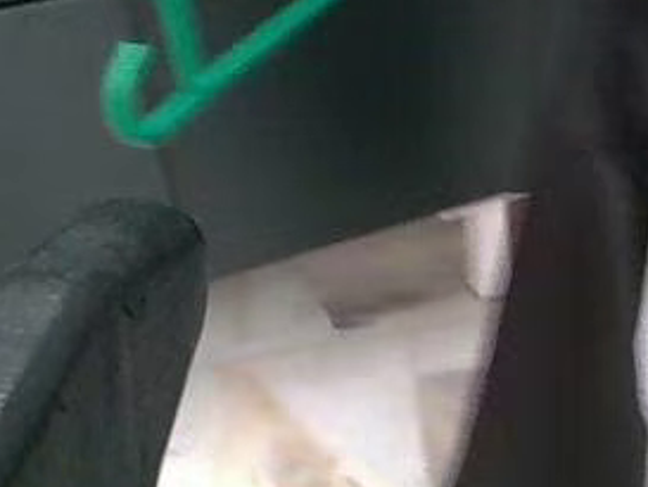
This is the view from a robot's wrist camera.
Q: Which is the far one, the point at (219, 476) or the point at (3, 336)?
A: point at (219, 476)
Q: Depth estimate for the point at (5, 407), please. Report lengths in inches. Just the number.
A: 2.6
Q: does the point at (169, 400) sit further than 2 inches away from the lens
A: Yes
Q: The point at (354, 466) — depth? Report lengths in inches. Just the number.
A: 40.9
